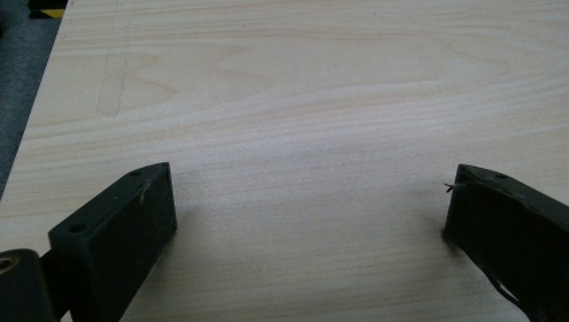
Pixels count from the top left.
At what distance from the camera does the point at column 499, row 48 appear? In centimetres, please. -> 13.8 centimetres
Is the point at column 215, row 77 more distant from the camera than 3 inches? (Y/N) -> Y
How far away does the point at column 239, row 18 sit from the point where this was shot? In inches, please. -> 5.9 inches
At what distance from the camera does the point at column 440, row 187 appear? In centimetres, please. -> 10.7 centimetres
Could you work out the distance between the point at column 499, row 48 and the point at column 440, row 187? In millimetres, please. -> 83 millimetres
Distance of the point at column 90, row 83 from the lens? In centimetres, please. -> 13.1 centimetres
